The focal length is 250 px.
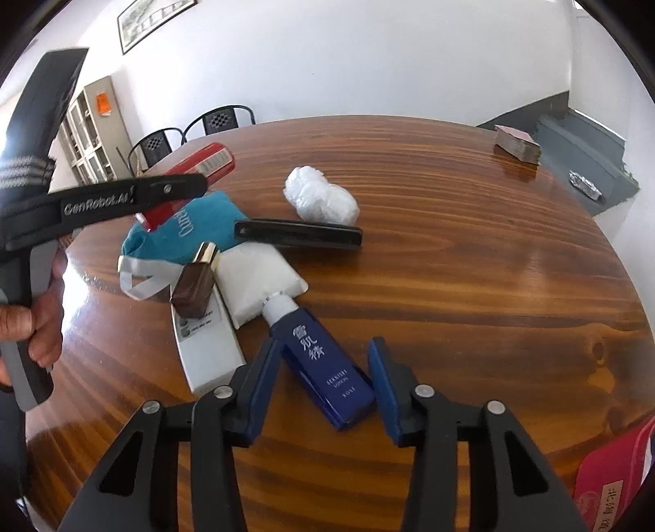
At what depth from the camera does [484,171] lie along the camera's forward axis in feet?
0.945

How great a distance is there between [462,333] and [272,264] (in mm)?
134

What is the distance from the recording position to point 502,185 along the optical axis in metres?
0.259

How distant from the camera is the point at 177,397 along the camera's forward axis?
128 millimetres

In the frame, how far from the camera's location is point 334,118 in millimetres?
542

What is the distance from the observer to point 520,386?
0.106 meters

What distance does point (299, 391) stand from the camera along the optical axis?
0.128 meters

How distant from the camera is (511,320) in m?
0.136

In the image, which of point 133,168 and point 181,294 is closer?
point 181,294

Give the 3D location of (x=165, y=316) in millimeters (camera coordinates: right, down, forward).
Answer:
(-126, 30, 173)

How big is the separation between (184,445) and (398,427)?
0.123 metres

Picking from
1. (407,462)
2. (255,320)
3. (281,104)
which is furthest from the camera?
(281,104)

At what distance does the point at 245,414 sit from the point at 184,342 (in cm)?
9.4

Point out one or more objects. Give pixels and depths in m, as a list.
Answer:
- dark blue lotion tube (324, 364): 0.117 m
- white packet (258, 282): 0.161 m
- teal cloth pouch (193, 229): 0.201 m
- white remote (209, 348): 0.134 m
- black comb (299, 233): 0.185 m
- wooden table (471, 266): 0.173 m

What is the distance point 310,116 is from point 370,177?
166.9 centimetres

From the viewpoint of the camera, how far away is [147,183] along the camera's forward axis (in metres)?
0.098

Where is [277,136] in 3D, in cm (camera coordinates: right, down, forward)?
(-9.6, -30.3, 46.6)

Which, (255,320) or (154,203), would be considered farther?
(255,320)
